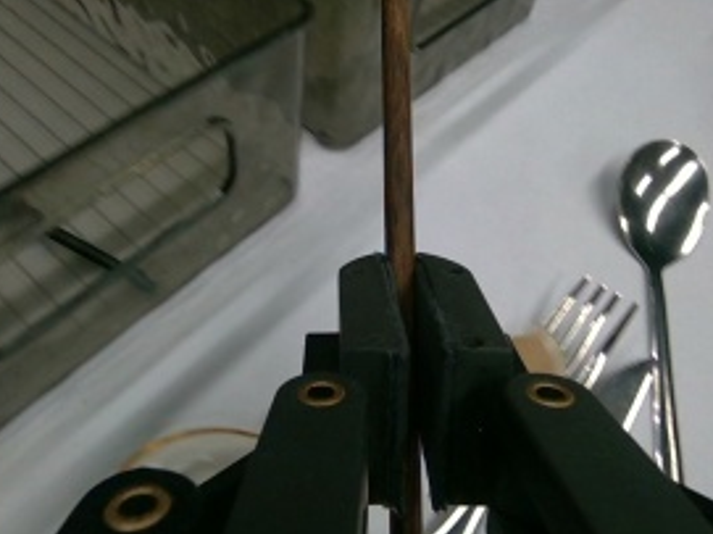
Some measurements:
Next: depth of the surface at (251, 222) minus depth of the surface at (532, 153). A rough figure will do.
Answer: Something like -5 cm.
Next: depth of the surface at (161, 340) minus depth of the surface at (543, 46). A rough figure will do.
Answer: Something like -10 cm.
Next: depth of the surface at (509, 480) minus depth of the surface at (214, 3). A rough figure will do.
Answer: Something like -11 cm.
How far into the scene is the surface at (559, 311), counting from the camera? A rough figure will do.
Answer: The camera is 20 cm from the surface at (559, 311).
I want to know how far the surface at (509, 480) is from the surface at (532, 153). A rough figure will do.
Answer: Around 19 cm, point to point.
